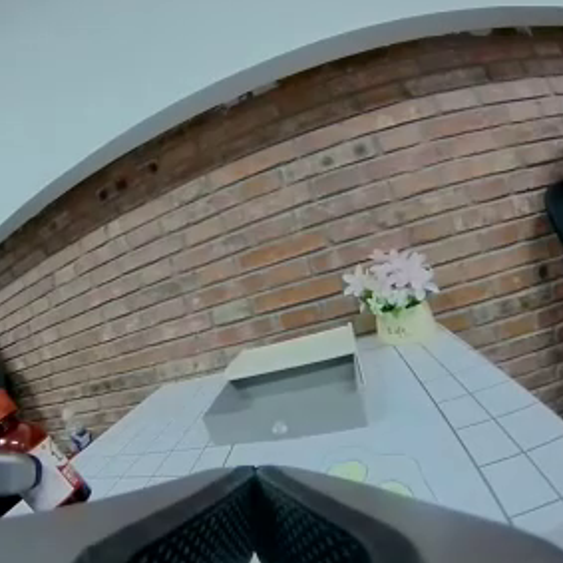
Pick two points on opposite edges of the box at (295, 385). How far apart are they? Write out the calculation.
Real size: about 26.2 cm
Endpoints: (216, 398), (361, 375)
Apparent size = sqrt((361 - 216)^2 + (398 - 375)^2) = 147 px
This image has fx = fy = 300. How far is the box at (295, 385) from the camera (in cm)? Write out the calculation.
Distance = focal length * real size / apparent size = 300 * 26.2 / 147 = 53.5 cm
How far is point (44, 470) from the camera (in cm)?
17.0
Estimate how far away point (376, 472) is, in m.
0.295
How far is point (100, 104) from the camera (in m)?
0.634
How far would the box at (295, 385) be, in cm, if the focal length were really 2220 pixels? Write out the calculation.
Distance = focal length * real size / apparent size = 2220 * 26.2 / 147 = 395.7 cm
